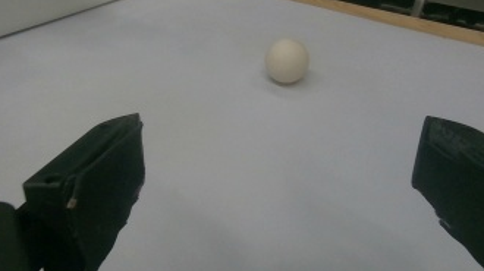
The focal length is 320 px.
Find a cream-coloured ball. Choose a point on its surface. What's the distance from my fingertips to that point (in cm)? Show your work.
Where the fingertips would meet: at (271, 132), depth ≈ 11.2 cm
Cream-coloured ball: at (288, 54), depth ≈ 27.3 cm
Ahead = object depth - fingertip depth = 27.3 - 11.2 = 16.1 cm
Right of the fingertips ≈ 2.7 cm
Down from the fingertips ≈ -5.7 cm
Distance = √(ahead² + right² + down²) = √(16.1² + 2.7² + (-5.7)²) = 17.3 cm
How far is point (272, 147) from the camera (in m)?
0.233
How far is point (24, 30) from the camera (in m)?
0.394
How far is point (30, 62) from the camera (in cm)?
33.3
